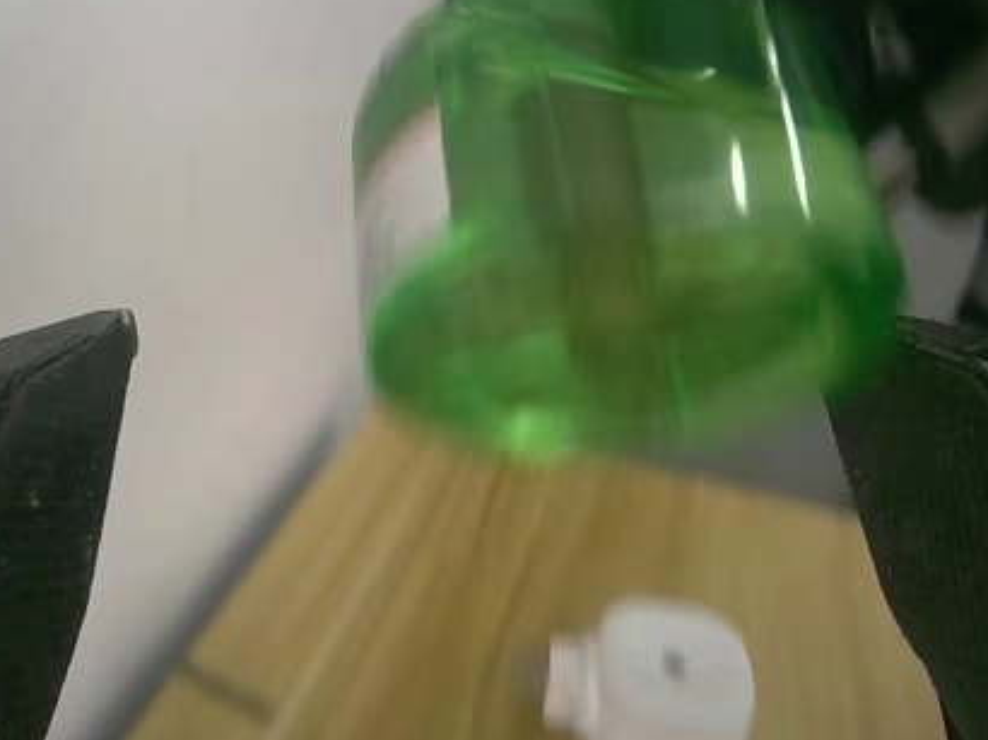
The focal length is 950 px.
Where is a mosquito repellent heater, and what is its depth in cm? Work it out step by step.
Position in the image: (649, 705)
Edges: (551, 680), (752, 718)
Size in pixels = sqrt((752 - 551)^2 + (718 - 680)^2) = 205 px
Physical size: about 7.6 cm
Depth = focal length * physical size / size in pixels = 950 * 7.6 / 205 = 35.2 cm
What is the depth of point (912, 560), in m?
0.082
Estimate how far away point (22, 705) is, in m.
0.070
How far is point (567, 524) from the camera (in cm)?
48.3
